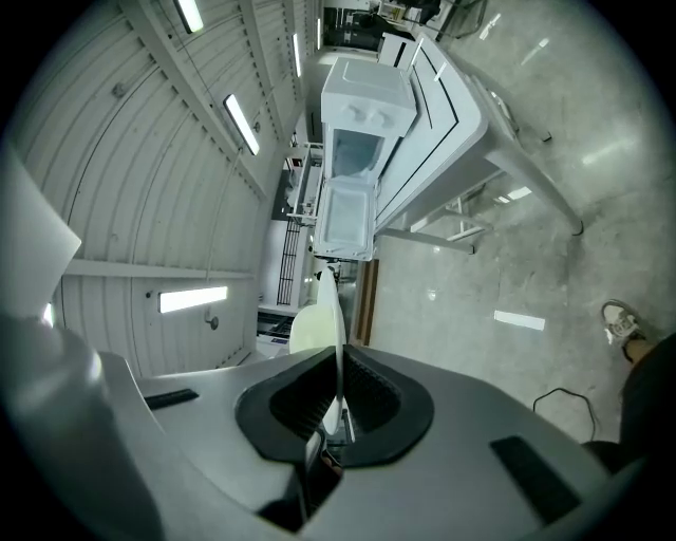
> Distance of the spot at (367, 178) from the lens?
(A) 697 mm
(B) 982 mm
A
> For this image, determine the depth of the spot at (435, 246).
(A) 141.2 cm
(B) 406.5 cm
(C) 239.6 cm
A
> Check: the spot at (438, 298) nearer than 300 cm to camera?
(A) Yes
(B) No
A
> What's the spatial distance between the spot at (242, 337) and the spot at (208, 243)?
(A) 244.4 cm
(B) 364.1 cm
A
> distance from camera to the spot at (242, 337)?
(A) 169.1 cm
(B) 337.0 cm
B
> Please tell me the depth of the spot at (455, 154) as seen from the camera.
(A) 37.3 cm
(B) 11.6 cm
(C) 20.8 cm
C
